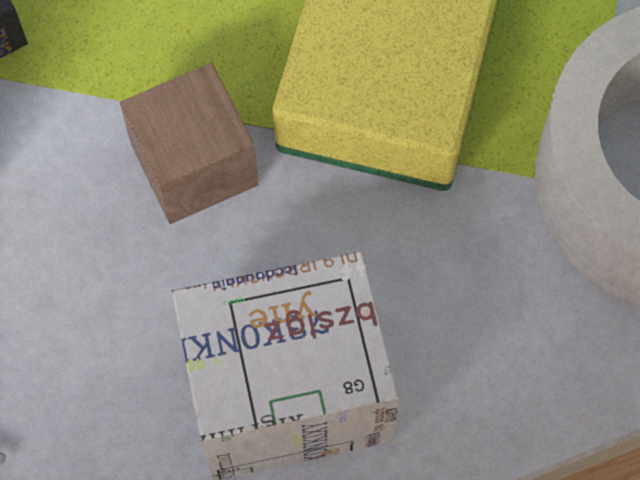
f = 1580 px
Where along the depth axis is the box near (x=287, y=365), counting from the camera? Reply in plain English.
Depth: 21.5 inches.

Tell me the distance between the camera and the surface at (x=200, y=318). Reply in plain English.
Roughly 21.7 inches from the viewpoint.

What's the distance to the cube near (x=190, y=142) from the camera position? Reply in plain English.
It's about 23.6 inches away.

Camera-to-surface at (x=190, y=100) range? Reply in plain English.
Around 23.8 inches.

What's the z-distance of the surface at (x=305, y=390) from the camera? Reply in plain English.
Somewhere near 21.3 inches.

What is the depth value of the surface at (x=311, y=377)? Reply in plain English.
Somewhere near 21.4 inches.

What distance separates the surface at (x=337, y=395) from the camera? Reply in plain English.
Estimated at 21.3 inches.

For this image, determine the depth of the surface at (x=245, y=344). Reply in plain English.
Depth: 21.6 inches.

